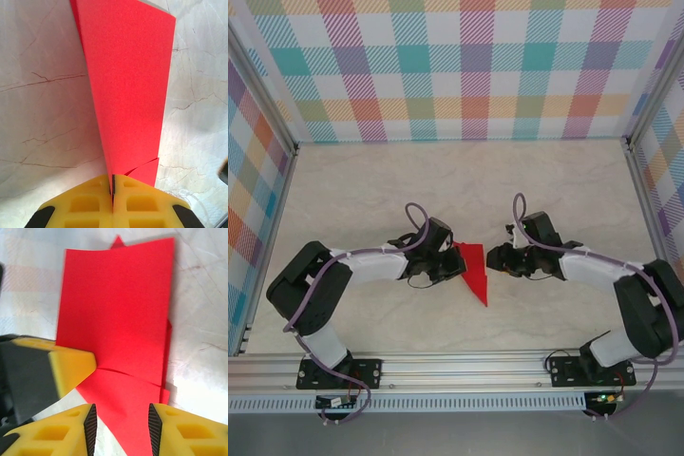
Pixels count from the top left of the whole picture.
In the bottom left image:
how far sideways is the layered red paper located at (116, 313) from the tool tip
(Unit: meters) Reply in plain English.
For the layered red paper located at (116, 313): 0.004 meters left.
on the wrist cam picture how far up or down is the layered red paper located at (116, 313) from where the fingers aim
(Unit: meters) Reply in plain English.
Around 0.028 meters up, I think.
Along the approach vector, what's the offset from the TCP to the layered red paper located at (116, 313) (meters)? Reply in plain English.
0.074 meters more.
